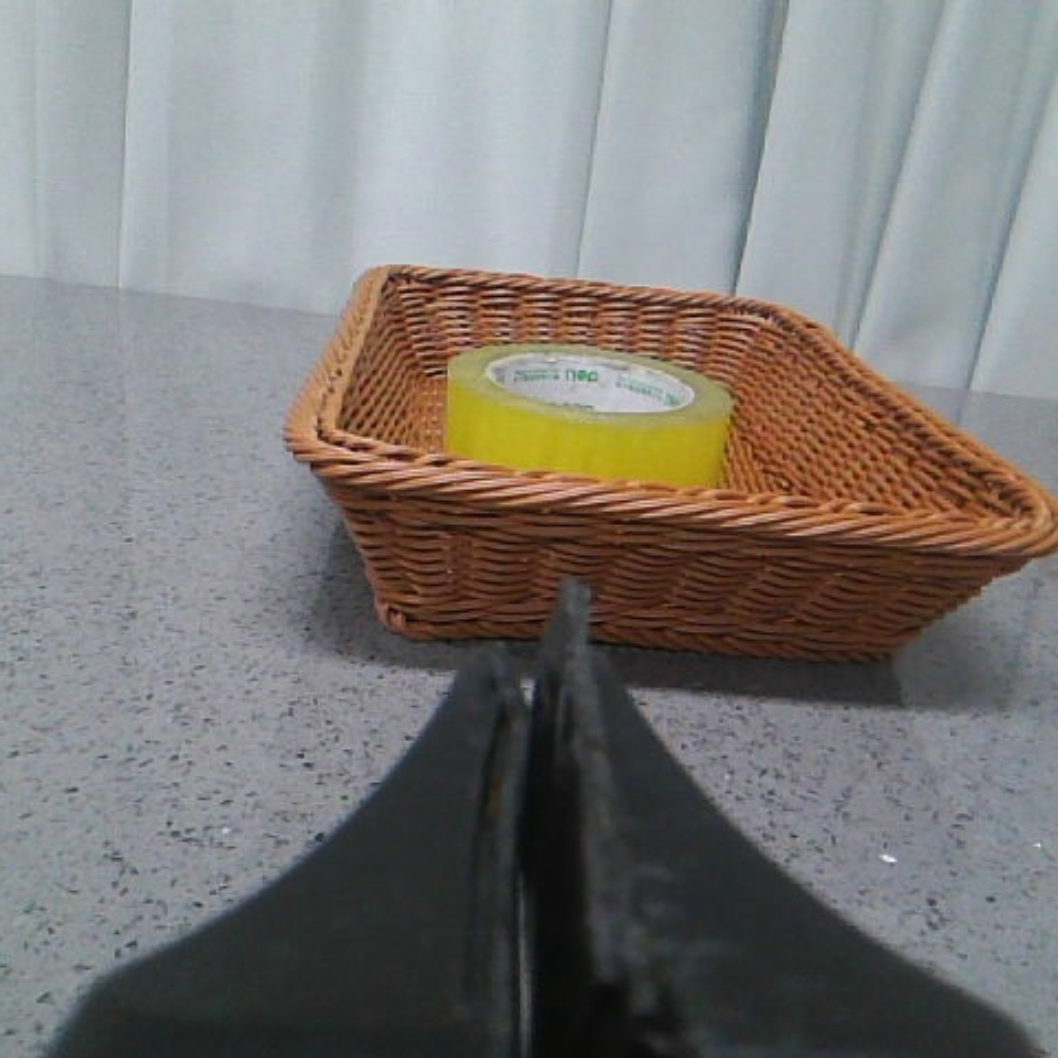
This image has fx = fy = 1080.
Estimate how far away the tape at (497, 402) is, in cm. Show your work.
True size ≈ 10.3 cm
Edge pixels: (449, 396), (727, 427)
Size in pixels = √((727 − 449)² + (427 − 396)²) = 280 px
Depth = focal length × true size ÷ size in pixels = 1080 × 10.3 ÷ 280 = 39.7 cm
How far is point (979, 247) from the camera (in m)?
0.791
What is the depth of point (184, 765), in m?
0.270
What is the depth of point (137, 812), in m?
0.252
